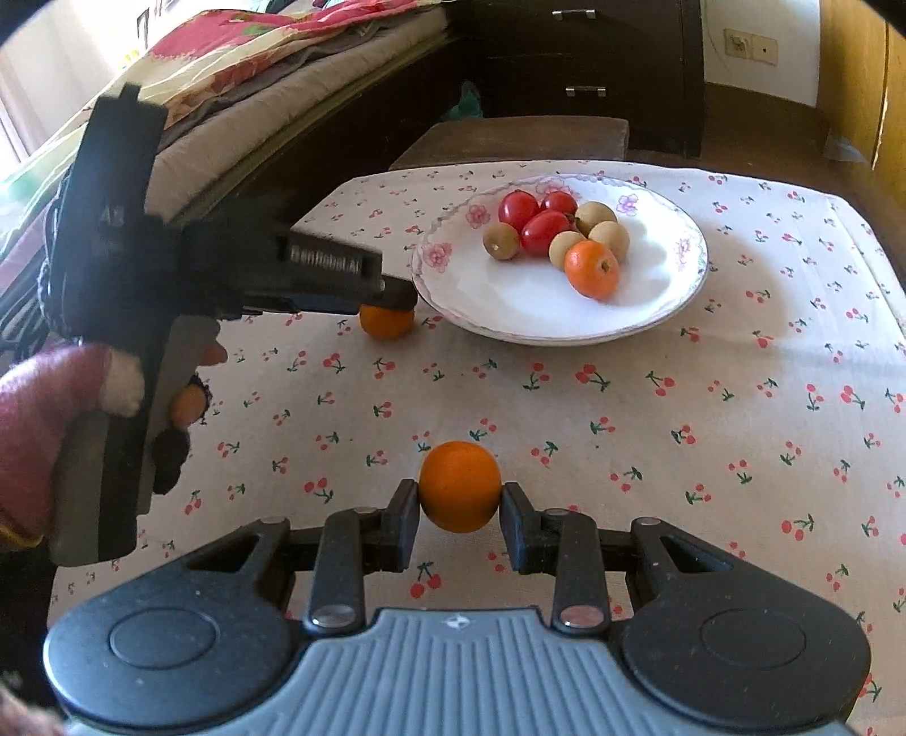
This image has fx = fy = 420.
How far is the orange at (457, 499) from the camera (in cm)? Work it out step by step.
True size: about 2.9 cm
Opposite edges: (452, 532), (467, 442)
Size in the image = sqrt((467 - 452)^2 + (532 - 442)^2) = 91 px
Depth = focal length * true size / size in the image = 420 * 2.9 / 91 = 13.4 cm
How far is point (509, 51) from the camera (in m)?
0.71
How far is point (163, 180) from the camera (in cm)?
28.9
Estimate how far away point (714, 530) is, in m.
0.15
